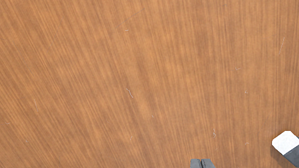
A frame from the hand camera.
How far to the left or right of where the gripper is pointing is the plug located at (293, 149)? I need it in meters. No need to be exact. 0.11 right
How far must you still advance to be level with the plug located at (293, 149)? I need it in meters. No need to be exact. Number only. 0.05
